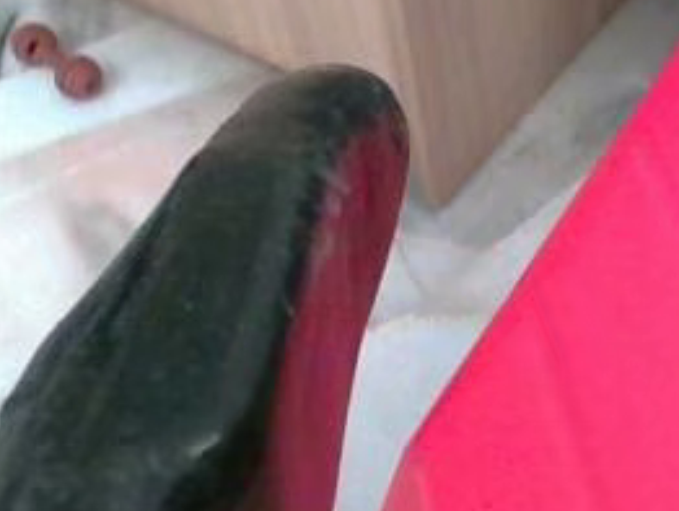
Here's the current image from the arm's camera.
The distance between the lens and the spot at pixel (452, 439) is 0.257 m.
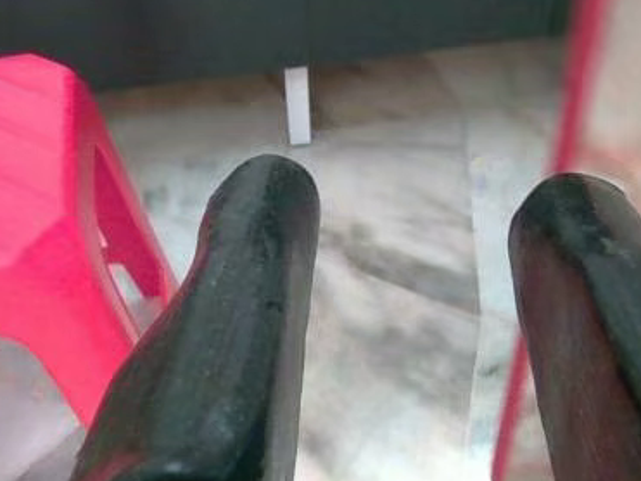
The distance between the lens and the spot at pixel (450, 210) is 1.071 m.
